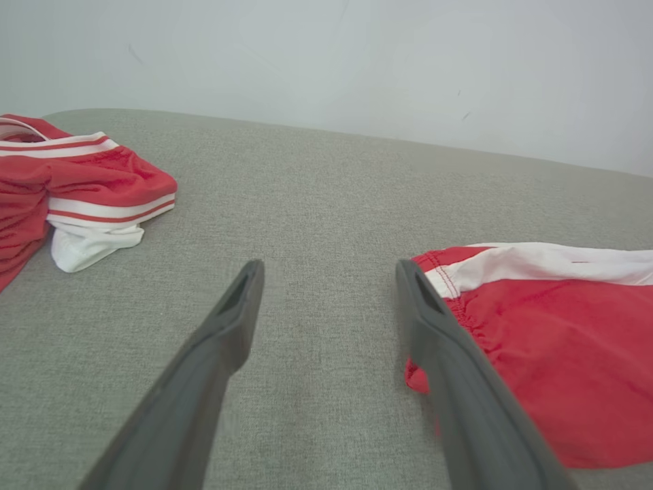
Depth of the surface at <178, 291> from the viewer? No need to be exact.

Looks like 9 in.

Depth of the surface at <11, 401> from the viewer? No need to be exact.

Looks like 6 in.

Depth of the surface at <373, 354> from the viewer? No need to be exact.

Looks like 8 in.

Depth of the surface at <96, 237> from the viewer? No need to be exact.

Looks like 8 in.

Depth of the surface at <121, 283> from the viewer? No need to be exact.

Looks like 8 in.

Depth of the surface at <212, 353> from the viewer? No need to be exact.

Looks like 3 in.

